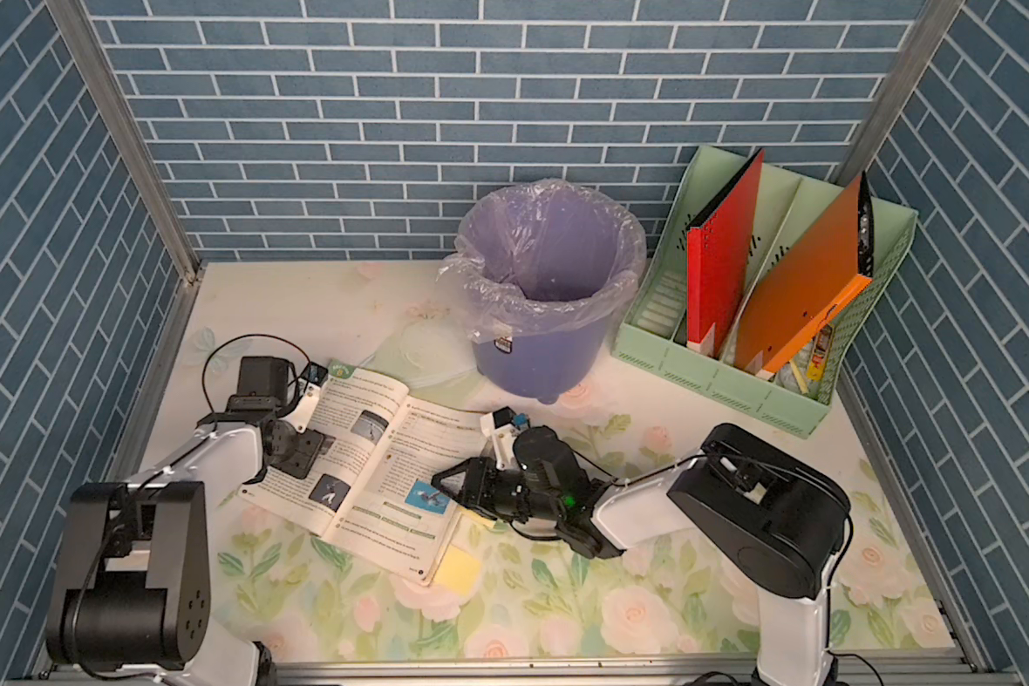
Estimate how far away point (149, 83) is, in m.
0.979
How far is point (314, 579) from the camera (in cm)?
85.5
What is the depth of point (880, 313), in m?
1.040
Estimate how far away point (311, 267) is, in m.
1.244
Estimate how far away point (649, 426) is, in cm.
101.0
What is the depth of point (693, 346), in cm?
100.2
